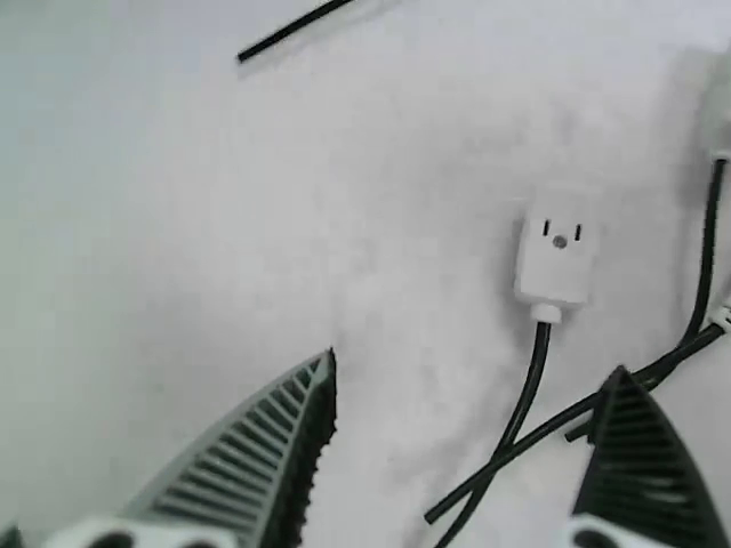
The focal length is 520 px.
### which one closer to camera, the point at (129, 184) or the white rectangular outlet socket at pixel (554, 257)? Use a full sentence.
Looking at the point at (129, 184) and the white rectangular outlet socket at pixel (554, 257), the camera sits closer to the white rectangular outlet socket at pixel (554, 257).

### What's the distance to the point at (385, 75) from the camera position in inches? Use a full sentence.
The distance between the camera and the point at (385, 75) comes out to 9.0 inches.

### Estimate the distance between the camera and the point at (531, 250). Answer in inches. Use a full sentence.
By my estimate, the point at (531, 250) is 8.0 inches from the camera.

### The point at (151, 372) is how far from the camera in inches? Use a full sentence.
The point at (151, 372) is at a depth of 9.4 inches.

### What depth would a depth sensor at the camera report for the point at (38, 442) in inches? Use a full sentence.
The point at (38, 442) appears at a camera distance of 9.8 inches.

